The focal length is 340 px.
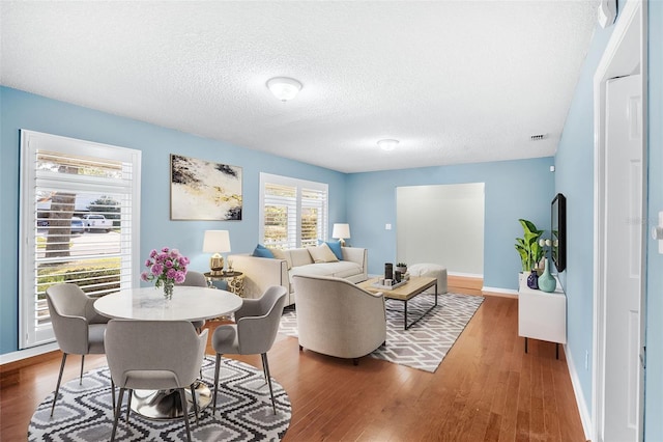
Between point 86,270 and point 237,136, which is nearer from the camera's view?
point 86,270

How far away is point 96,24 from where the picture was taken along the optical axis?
2061 millimetres

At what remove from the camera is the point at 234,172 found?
5.30 m

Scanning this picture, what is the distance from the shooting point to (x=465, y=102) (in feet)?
10.8

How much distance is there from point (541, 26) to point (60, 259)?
4464 millimetres

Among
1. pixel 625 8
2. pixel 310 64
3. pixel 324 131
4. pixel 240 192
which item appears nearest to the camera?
pixel 625 8

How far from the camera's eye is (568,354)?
3.16m

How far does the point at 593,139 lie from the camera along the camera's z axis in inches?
80.2

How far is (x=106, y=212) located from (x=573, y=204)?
4627 mm

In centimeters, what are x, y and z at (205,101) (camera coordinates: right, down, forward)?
(-126, -119, 337)

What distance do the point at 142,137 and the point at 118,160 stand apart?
17.0 inches

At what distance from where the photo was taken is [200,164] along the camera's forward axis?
479 cm

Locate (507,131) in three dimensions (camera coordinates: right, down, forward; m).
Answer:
(2.26, -1.15, 4.33)

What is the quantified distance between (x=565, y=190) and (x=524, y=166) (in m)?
2.78

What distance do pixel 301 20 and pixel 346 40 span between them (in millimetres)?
353

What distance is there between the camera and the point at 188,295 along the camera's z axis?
2.72m

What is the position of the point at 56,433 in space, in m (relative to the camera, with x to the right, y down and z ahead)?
(-1.71, 1.32, 2.10)

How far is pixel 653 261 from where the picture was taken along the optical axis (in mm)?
1101

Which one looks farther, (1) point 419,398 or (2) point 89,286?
(2) point 89,286

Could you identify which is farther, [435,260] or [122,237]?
[435,260]

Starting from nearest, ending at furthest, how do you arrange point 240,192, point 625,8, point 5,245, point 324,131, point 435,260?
point 625,8 < point 5,245 < point 324,131 < point 240,192 < point 435,260

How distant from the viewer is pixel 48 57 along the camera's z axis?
2.49 metres

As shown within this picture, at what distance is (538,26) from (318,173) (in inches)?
215
